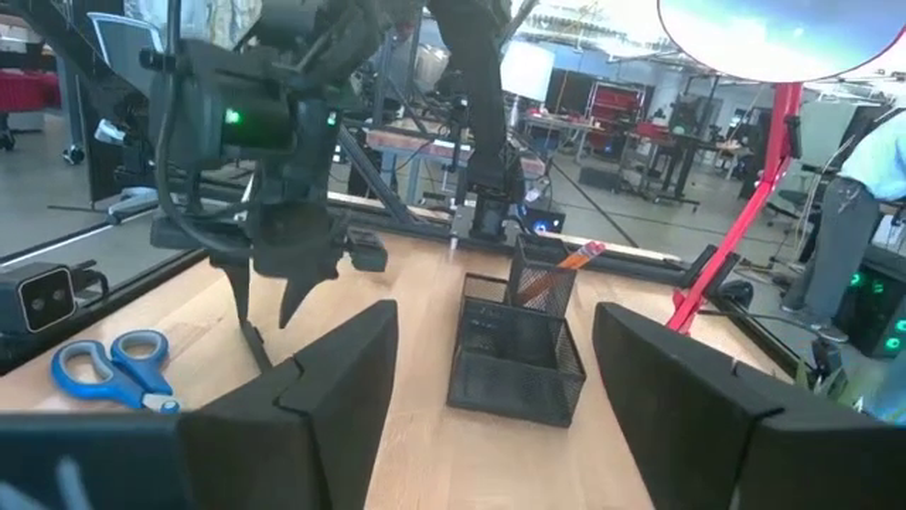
<question>If this photo were printed on thin paper and viewed from the front, which side would the blue-handled scissors be on, right or left?</question>
<answer>Left.</answer>
<question>A hand reaching in from which edge of the photo is less likely to knock the blue-handled scissors, left or right?</question>
<answer>Right.</answer>
